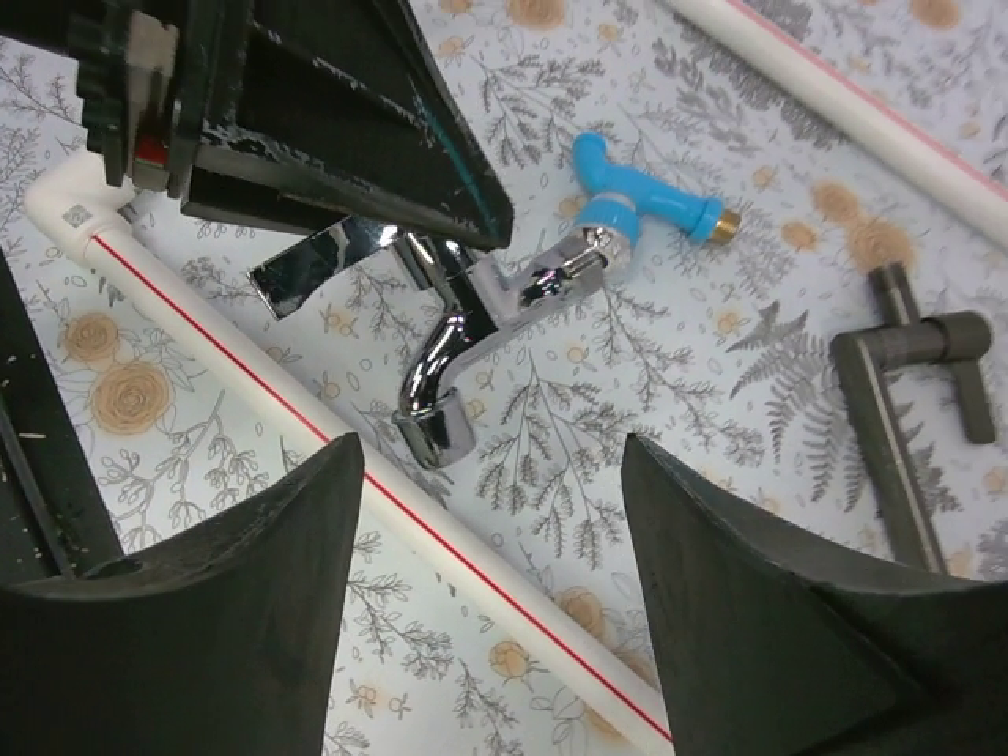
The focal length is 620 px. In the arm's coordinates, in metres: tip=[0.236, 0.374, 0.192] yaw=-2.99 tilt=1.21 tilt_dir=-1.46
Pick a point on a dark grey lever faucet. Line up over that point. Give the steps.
Dark grey lever faucet: pixel (874, 405)
Where the gripper would land: (458, 520)
Offset right in the picture ≈ 0.226 m
Offset up in the picture ≈ 0.061 m
Picture right, in the arm's axes = (cos(yaw), sin(yaw)) = (cos(-2.99), sin(-2.99)) = (-0.989, -0.151)
Picture up, in the arm's axes = (-sin(yaw), cos(yaw)) = (0.151, -0.989)
Move = offset right × picture right + offset up × picture up = 0.226 × (-0.989, -0.151) + 0.061 × (0.151, -0.989) = (-0.214, -0.094) m
Goal = tip + move = (0.236, 0.374) + (-0.214, -0.094) = (0.022, 0.280) m
Length of the move = √((-0.214)² + (-0.094)²) = 0.234 m
Lined up before the move (within 0.02 m)? 0.234 ≥ 0.02, so no
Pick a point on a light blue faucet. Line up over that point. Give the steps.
Light blue faucet: pixel (630, 196)
Where the gripper would land: (458, 520)
Offset right in the picture ≈ 0.097 m
Offset up in the picture ≈ 0.183 m
Picture right, in the arm's axes = (cos(yaw), sin(yaw)) = (cos(-2.99), sin(-2.99)) = (-0.989, -0.151)
Picture up, in the arm's axes = (-sin(yaw), cos(yaw)) = (0.151, -0.989)
Move = offset right × picture right + offset up × picture up = 0.097 × (-0.989, -0.151) + 0.183 × (0.151, -0.989) = (-0.068, -0.196) m
Goal = tip + move = (0.236, 0.374) + (-0.068, -0.196) = (0.168, 0.178) m
Length of the move = √((-0.068)² + (-0.196)²) = 0.207 m
Lined up before the move (within 0.02 m)? 0.207 ≥ 0.02, so no
